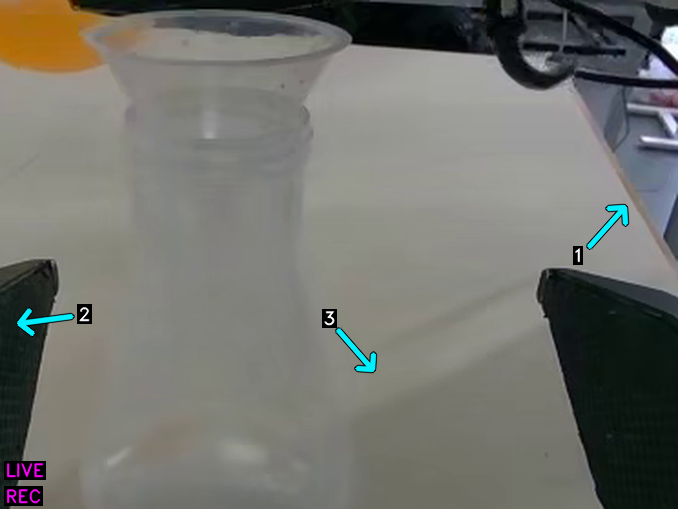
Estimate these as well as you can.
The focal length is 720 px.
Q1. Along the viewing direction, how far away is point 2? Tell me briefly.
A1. Measured from the camera, point 2 is 8.3 cm away.

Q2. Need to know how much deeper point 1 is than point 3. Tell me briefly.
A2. The extra depth of point 1 over point 3 is 16.7 cm.

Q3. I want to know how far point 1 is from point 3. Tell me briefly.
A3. A straight line from point 1 to point 3 would be 23.8 cm long.

